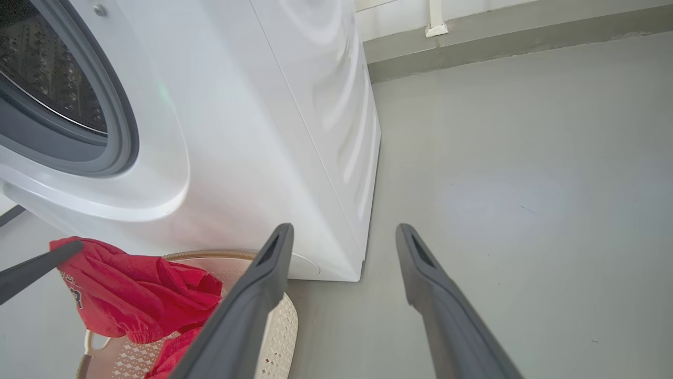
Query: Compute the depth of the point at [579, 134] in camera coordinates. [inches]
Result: 20.7 in
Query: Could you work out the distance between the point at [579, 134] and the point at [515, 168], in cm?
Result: 16.2 cm
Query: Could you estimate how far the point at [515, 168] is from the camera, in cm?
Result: 52.1 cm
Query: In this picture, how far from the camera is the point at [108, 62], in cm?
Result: 23.0 cm
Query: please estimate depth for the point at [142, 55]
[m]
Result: 0.212 m
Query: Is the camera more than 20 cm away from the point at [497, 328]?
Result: yes
